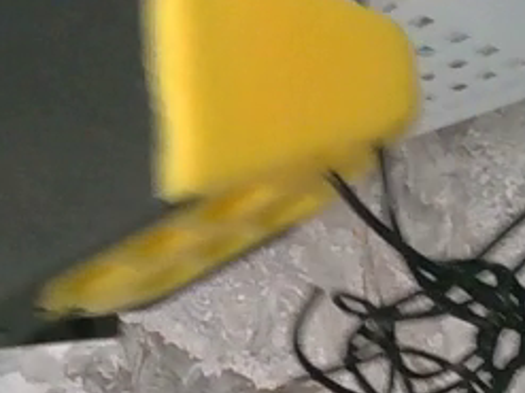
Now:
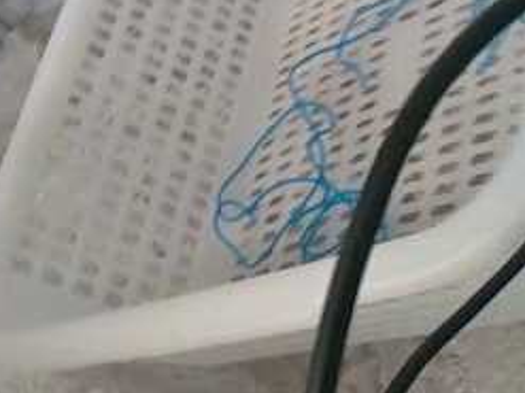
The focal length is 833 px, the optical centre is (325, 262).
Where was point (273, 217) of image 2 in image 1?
hidden
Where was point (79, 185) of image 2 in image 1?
hidden
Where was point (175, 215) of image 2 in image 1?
hidden
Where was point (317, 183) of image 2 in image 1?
hidden
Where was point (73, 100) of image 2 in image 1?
out of view
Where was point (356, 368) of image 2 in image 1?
[383, 177]
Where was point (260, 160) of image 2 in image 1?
out of view
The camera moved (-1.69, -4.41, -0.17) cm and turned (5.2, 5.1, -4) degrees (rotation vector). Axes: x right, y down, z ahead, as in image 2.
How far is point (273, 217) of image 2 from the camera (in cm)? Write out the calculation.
Same point in image 1: hidden, so can't triangulate
Estimated depth ~ 39.0 cm
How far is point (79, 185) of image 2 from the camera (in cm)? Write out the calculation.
Same point in image 1: hidden, so can't triangulate
Estimated depth ~ 36.8 cm
